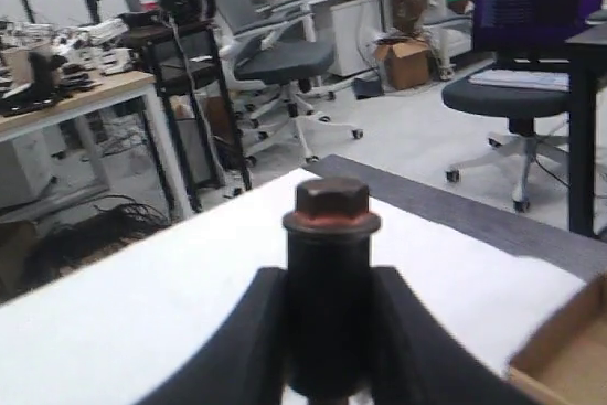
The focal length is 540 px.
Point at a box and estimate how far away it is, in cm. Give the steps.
Location: (404, 57)
Edge pixels: (400, 42), (407, 87)
Size in pixels = √((407 − 400)² + (87 − 42)²) = 46 px
Real size ≈ 30.7 cm
Distance = focal length × real size ÷ size in pixels = 540 × 30.7 ÷ 46 = 360.4 cm
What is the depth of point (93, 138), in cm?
323.2
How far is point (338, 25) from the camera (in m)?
3.736
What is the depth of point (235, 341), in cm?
8.5
